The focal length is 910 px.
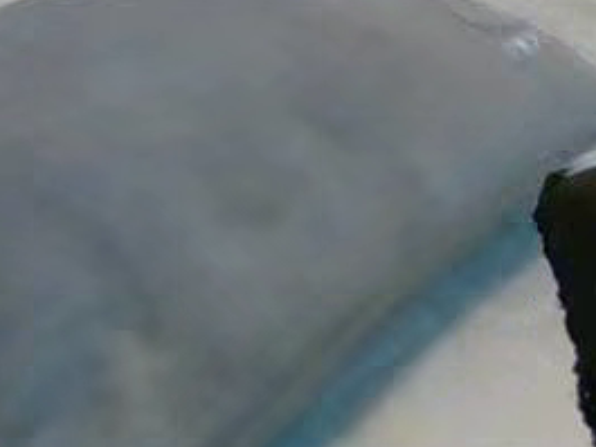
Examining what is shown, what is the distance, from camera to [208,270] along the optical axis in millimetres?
281

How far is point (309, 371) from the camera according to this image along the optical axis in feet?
0.952

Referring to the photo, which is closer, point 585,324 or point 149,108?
point 585,324

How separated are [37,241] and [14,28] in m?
0.129

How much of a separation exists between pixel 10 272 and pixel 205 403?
66mm

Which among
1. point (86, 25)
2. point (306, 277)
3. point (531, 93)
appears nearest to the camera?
point (306, 277)

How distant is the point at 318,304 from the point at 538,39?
0.221m

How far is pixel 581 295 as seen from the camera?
0.335ft

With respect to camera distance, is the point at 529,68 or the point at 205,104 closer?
the point at 205,104

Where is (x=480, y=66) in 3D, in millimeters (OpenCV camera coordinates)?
(78, -69, 414)

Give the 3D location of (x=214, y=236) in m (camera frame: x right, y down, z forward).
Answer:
(-0.027, 0.004, 0.290)

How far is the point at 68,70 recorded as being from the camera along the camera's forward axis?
13.02 inches

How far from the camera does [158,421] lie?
0.248m

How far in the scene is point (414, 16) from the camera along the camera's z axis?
418 millimetres

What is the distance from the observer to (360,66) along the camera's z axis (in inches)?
14.79

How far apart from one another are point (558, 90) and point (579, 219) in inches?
13.85

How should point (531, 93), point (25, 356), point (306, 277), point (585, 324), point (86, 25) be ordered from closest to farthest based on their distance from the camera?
point (585, 324) → point (25, 356) → point (306, 277) → point (86, 25) → point (531, 93)

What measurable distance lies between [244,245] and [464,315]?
16.9 centimetres

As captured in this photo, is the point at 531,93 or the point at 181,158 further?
the point at 531,93

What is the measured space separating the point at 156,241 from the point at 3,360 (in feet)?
0.189

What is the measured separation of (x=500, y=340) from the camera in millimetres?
423

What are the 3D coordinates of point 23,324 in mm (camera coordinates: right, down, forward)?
(-76, 28, 253)

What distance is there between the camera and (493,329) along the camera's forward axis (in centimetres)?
42.9
